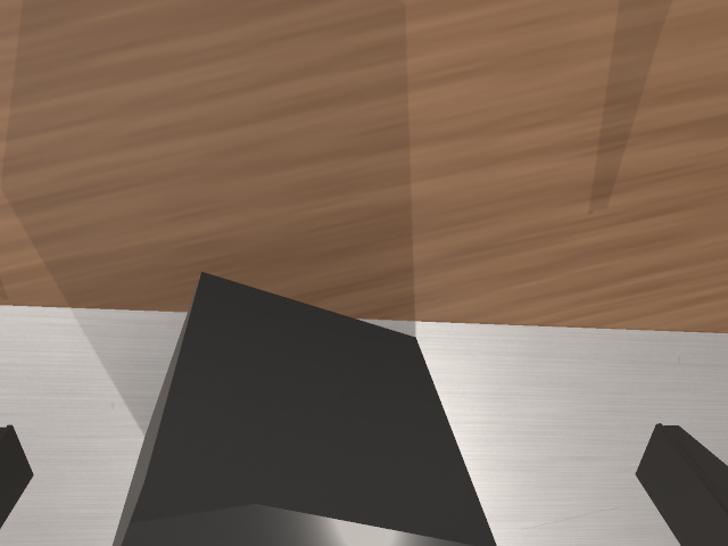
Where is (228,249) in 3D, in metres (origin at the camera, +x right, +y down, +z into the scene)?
(-0.025, -0.004, 0.090)

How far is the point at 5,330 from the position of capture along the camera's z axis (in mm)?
91

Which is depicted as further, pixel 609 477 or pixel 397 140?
pixel 609 477

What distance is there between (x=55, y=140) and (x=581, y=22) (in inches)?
3.33

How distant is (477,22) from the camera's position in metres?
0.08

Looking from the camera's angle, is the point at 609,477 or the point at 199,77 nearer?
the point at 199,77

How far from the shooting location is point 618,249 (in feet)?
0.34

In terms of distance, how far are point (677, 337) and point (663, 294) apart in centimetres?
1.4

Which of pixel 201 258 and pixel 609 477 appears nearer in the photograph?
pixel 201 258

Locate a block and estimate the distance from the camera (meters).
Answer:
(297, 435), 0.068 meters

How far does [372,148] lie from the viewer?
8.5cm

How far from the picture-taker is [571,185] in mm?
94

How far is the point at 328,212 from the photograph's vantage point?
3.52 inches

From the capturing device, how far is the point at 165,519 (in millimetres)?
55

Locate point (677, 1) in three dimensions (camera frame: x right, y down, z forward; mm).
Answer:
(48, -42, 81)

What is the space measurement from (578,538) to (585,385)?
0.06m

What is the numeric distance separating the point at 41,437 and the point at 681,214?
0.460ft

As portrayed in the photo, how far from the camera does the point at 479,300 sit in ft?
0.34
